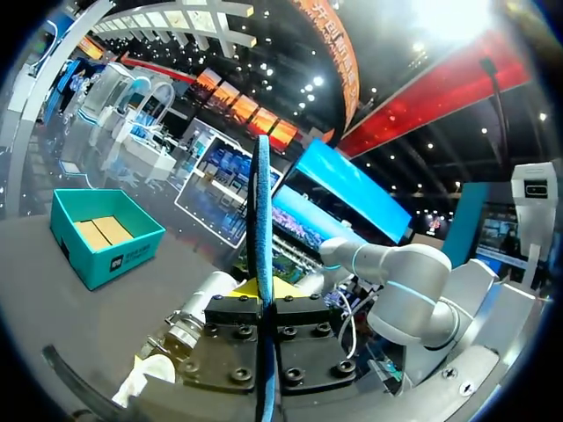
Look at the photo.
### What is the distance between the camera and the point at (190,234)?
286.2 cm

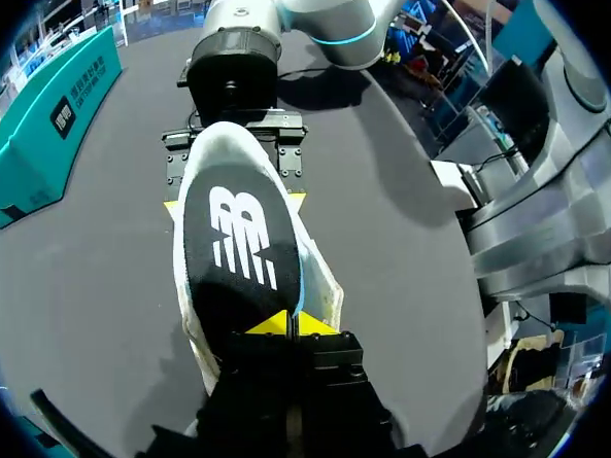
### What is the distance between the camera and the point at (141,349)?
14.3 cm

